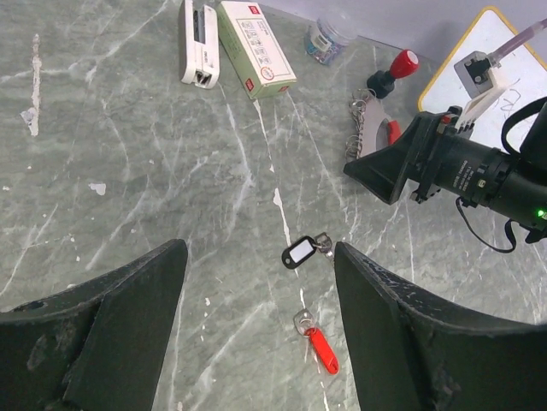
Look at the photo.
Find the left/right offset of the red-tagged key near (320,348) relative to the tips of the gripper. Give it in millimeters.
Looks like 46 mm right.
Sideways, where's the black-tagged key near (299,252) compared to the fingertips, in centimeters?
Around 2.6 cm right.
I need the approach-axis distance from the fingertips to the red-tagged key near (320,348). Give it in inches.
Close to 0.9 in.
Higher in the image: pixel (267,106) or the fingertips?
Pixel (267,106) is higher in the image.
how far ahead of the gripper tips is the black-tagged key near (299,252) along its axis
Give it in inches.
Something like 4.5 in.
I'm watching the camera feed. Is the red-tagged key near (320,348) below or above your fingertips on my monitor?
In the image, the red-tagged key near (320,348) is below the fingertips.
